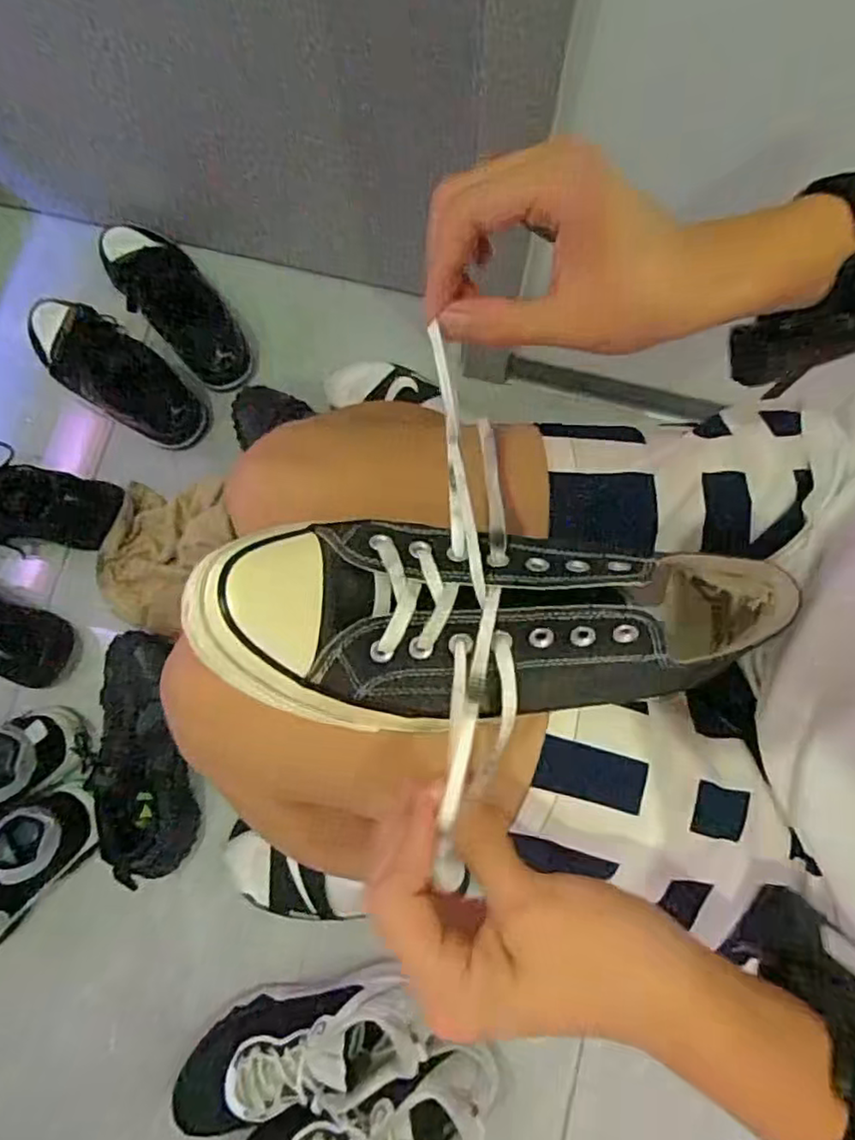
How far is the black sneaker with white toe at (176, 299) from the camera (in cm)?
90.4
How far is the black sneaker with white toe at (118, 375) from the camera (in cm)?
87.1
